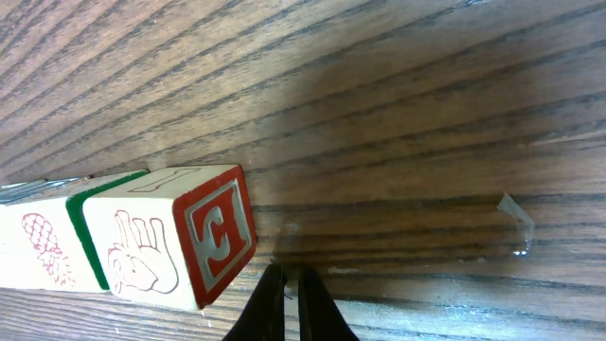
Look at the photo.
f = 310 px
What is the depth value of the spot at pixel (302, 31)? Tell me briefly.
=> The depth of the spot at pixel (302, 31) is 7.5 cm.
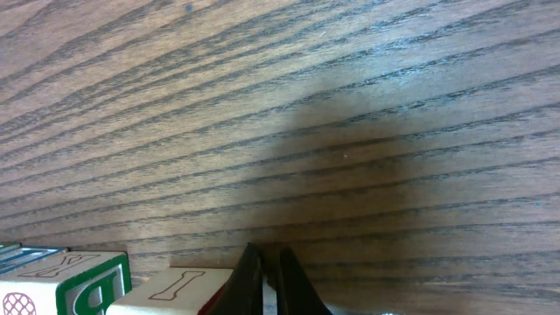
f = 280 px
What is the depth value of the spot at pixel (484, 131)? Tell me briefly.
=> The depth of the spot at pixel (484, 131) is 8.1 cm.
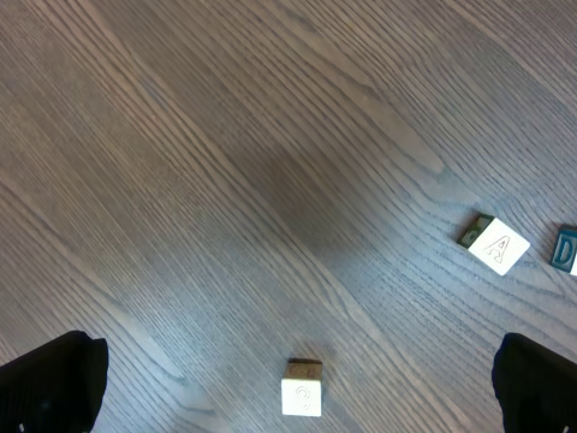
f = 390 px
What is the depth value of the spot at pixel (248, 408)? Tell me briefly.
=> The depth of the spot at pixel (248, 408) is 34.3 cm.
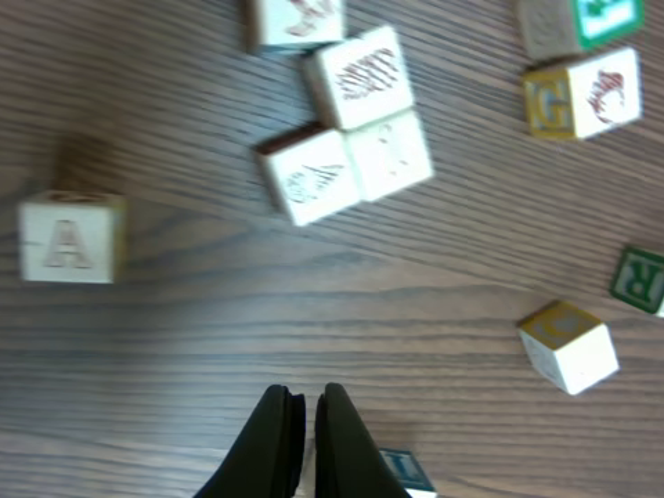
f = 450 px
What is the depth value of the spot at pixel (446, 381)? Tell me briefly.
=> The depth of the spot at pixel (446, 381) is 25.4 cm.
